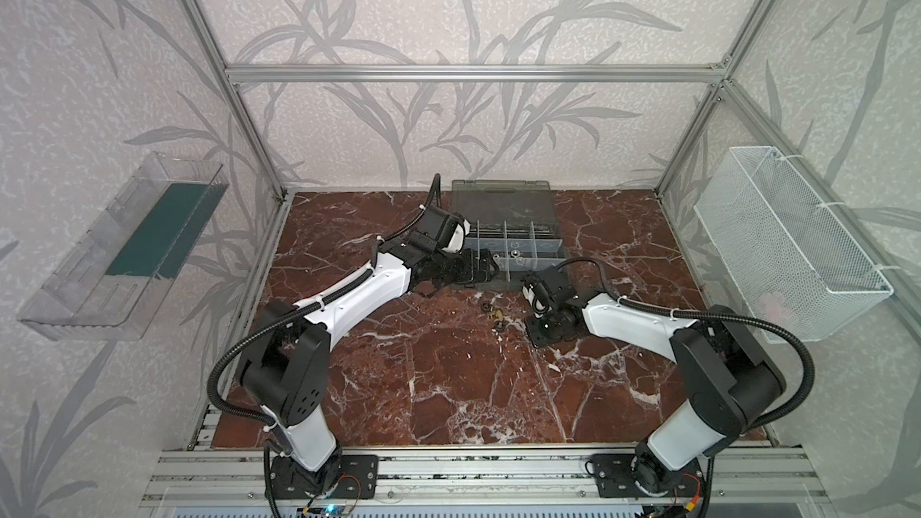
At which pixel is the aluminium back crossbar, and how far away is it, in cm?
(686, 73), 96.9 cm
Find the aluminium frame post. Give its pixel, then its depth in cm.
(687, 141), 111.4 cm
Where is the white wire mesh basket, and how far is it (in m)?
(813, 288), 0.614 m
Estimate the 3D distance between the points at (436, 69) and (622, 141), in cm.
57.6
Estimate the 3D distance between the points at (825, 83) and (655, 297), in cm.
54.8
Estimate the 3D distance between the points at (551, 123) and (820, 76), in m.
0.550
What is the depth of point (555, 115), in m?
1.094
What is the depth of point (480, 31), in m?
0.917
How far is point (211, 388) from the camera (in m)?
0.436
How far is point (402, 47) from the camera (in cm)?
94.5
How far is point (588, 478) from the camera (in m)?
0.760
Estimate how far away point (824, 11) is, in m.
0.739
